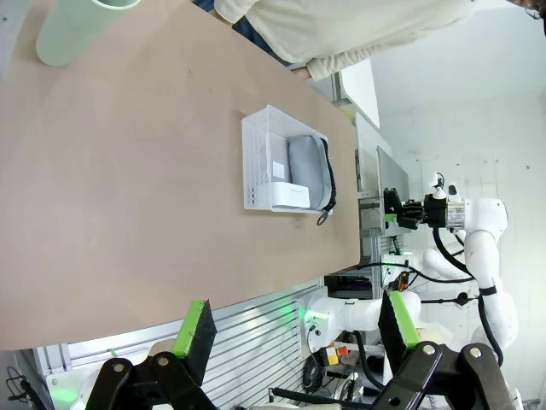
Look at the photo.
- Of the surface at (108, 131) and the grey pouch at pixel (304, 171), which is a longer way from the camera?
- the grey pouch at pixel (304, 171)
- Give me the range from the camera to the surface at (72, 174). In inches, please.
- 13.4 in
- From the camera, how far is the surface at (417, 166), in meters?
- 3.388 m
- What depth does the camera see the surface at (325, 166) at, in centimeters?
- 75.0 cm
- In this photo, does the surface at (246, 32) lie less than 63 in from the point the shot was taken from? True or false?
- true
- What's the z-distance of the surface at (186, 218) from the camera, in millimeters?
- 501 mm
